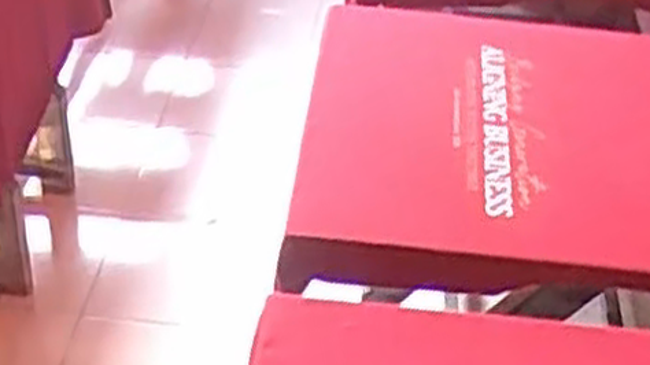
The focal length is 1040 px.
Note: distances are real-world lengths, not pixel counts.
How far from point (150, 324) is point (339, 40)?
1.22 m

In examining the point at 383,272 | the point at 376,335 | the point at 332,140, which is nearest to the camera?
the point at 376,335

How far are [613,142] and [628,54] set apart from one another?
0.19 meters

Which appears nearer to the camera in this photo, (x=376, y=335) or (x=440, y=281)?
(x=376, y=335)

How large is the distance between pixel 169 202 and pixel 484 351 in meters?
1.99

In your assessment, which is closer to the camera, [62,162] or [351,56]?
[351,56]

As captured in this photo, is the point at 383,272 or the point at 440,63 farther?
the point at 440,63

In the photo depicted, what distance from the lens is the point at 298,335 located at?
2.502ft

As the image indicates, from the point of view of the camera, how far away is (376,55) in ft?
3.50

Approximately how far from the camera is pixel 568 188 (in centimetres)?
93.3

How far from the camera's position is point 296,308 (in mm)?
791

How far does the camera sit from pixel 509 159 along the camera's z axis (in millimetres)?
959

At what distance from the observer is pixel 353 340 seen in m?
0.76

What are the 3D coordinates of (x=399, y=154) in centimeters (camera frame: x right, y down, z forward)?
(7.0, -2.6, 97.6)

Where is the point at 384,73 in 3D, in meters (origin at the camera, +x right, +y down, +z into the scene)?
(0.060, -0.109, 1.039)

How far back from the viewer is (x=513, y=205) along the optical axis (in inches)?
35.64

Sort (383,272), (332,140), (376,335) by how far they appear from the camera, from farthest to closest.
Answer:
(332,140) > (383,272) > (376,335)

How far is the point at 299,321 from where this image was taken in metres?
0.77

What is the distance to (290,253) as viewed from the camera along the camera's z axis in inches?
33.76

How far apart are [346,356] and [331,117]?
31.4cm

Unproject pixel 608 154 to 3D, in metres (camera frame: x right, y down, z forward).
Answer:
(0.271, -0.027, 0.988)

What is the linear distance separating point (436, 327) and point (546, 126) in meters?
0.32

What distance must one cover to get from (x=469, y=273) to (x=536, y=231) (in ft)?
0.24
